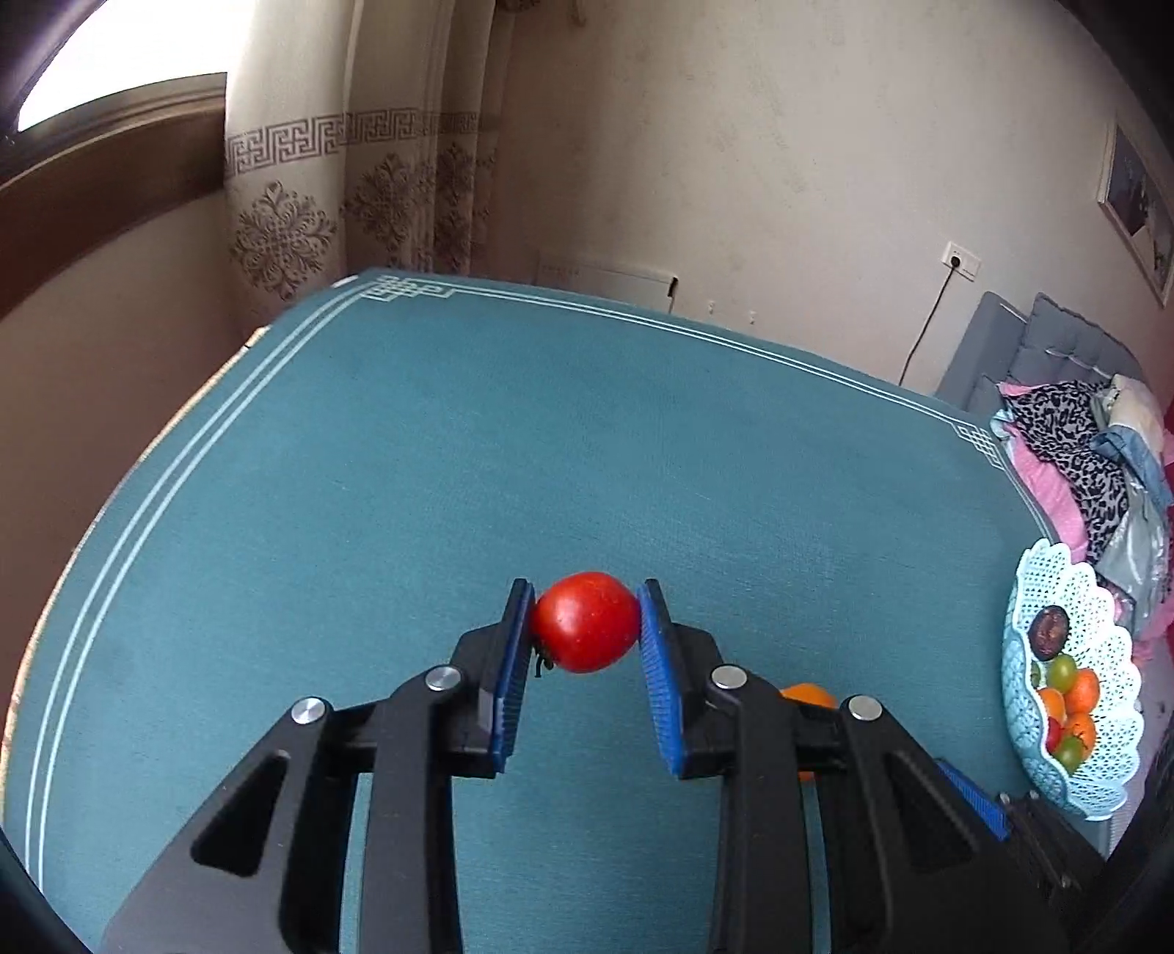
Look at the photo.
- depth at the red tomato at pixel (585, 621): 10.8cm.
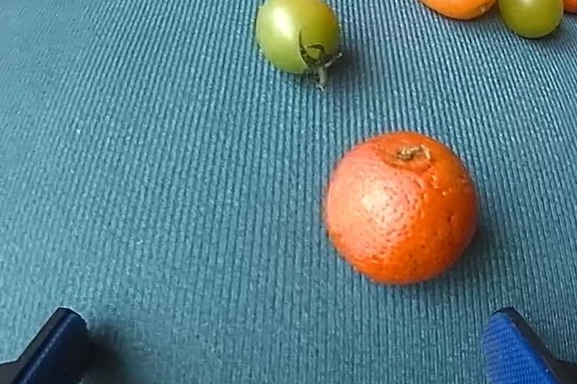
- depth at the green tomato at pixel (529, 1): 16.4cm.
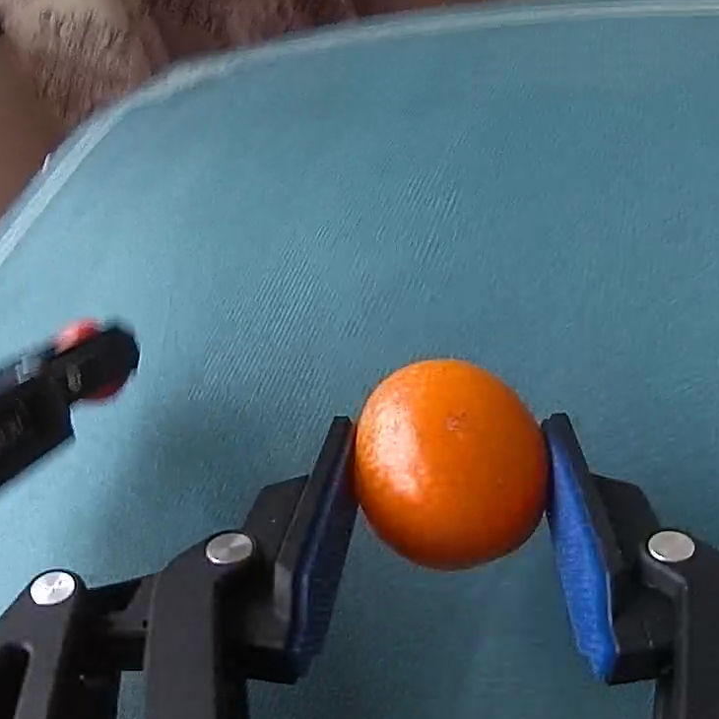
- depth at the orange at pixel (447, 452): 9.9cm.
